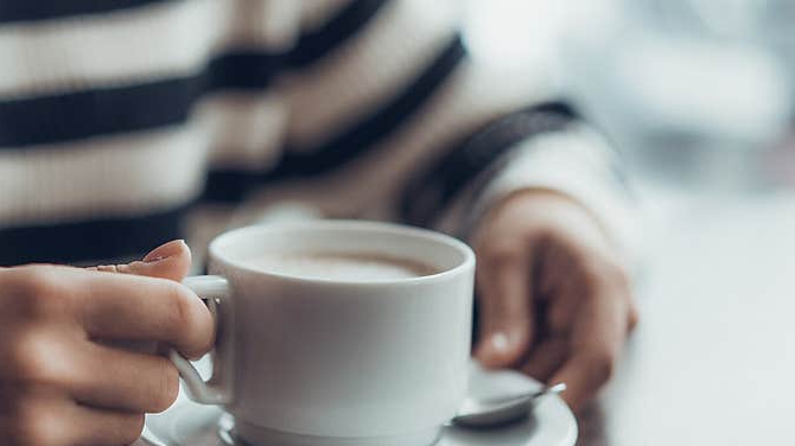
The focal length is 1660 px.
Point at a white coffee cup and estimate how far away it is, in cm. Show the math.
Position in the image: (336, 341)
Edge pixels: (172, 355), (469, 341)
Size in pixels = √((469 − 172)² + (355 − 341)²) = 297 px
Real size ≈ 9.7 cm
Depth = focal length × real size / size in pixels = 1660 × 9.7 / 297 = 54.2 cm
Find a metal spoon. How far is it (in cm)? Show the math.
Position in the image: (502, 407)
Edge pixels: (451, 421), (565, 388)
Size in pixels = √((565 − 451)² + (421 − 388)²) = 119 px
Real size ≈ 4.2 cm
Depth = focal length × real size / size in pixels = 1660 × 4.2 / 119 = 58.6 cm
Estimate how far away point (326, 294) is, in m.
0.53
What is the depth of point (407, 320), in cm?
53.5
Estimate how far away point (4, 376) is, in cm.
50.1
